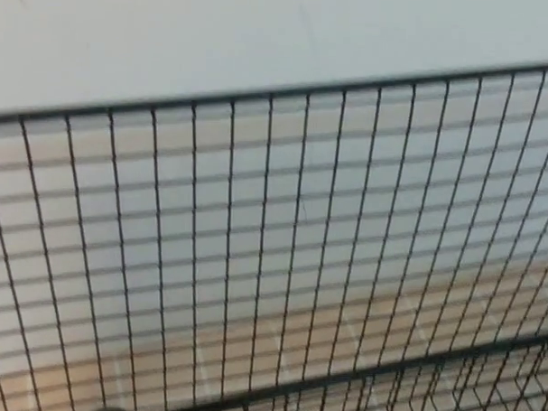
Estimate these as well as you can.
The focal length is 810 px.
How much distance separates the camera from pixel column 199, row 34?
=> about 34.5 centimetres
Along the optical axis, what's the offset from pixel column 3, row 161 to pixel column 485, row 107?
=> about 8.3 centimetres
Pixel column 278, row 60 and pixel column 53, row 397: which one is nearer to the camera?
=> pixel column 278, row 60
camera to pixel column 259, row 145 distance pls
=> about 39.2 centimetres
